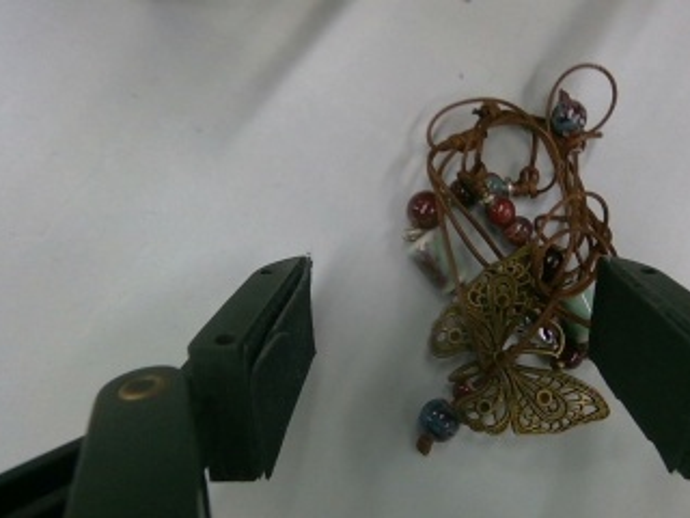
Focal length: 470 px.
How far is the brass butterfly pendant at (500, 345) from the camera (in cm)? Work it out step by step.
Physical size ≈ 4.2 cm
Edge pixels: (471, 284), (543, 433)
Size in pixels = √((543 - 471)² + (433 - 284)²) = 165 px
Distance from the camera = focal length × physical size / size in pixels = 470 × 4.2 / 165 = 12.0 cm
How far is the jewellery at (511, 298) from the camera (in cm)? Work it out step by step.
Physical size ≈ 9.0 cm
Edge pixels: (511, 104), (511, 428)
Size in pixels = 428 - 104 = 324 px
Distance from the camera = focal length × physical size / size in pixels = 470 × 9.0 / 324 = 13.1 cm
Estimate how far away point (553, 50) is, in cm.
14.8
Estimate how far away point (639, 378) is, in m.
0.082
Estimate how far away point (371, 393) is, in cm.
12.0
